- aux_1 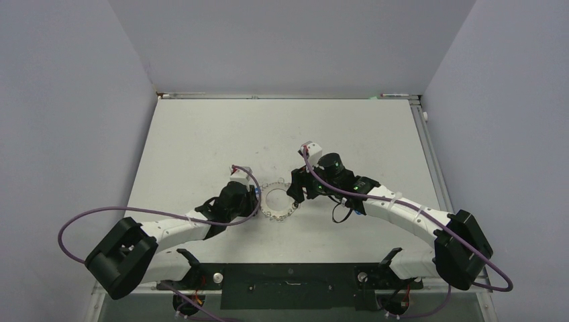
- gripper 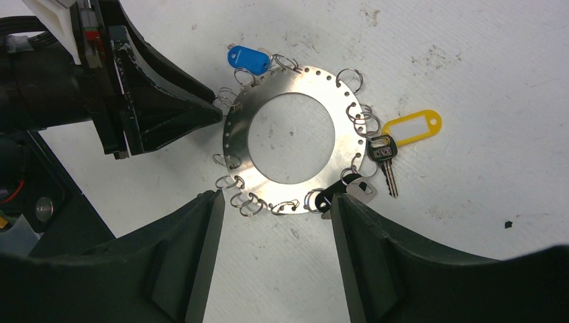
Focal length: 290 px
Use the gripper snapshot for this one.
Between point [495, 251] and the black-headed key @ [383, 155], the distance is 110 millimetres.
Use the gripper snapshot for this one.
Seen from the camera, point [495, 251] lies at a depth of 220 millimetres.
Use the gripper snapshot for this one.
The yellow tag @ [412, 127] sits 243 millimetres from the camera.
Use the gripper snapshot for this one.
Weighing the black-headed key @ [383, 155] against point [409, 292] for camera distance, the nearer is point [409, 292].
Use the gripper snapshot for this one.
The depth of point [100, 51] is 174 millimetres.
